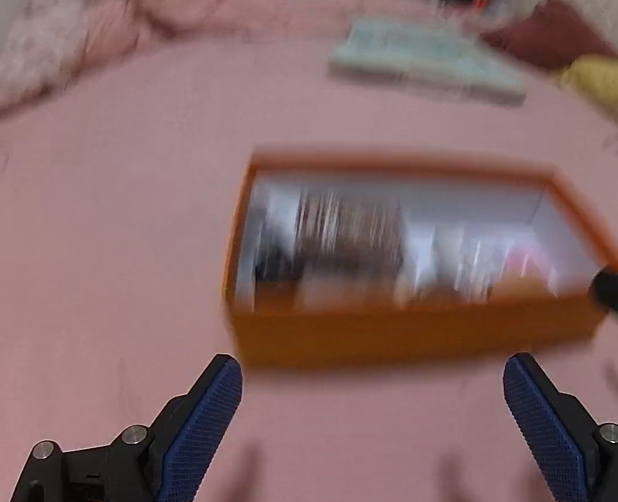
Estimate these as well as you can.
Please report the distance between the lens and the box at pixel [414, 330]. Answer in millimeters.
About 167 mm
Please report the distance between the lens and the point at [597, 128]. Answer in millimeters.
About 523 mm
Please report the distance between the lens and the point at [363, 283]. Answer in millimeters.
About 183 mm
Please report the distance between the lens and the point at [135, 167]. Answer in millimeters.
About 364 mm
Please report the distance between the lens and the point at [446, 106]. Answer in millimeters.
About 506 mm
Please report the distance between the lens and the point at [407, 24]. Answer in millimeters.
About 928 mm
